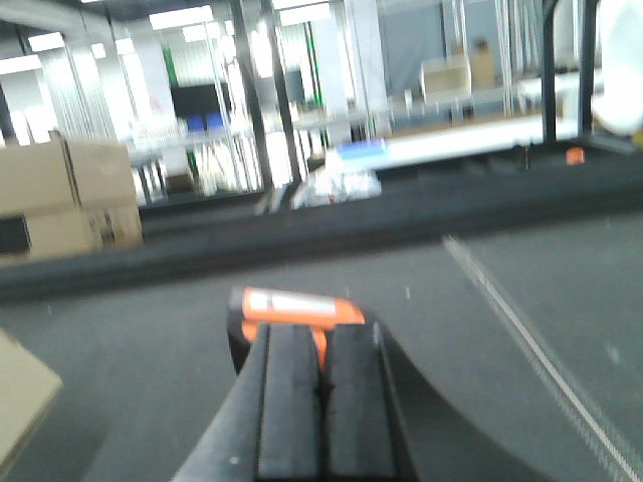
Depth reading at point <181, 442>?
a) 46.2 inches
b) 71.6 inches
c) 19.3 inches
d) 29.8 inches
c
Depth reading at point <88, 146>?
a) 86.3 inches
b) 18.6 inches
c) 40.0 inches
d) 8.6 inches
c
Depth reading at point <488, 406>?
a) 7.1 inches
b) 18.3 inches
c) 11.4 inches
b
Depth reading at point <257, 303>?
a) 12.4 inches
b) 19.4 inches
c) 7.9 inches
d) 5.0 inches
a
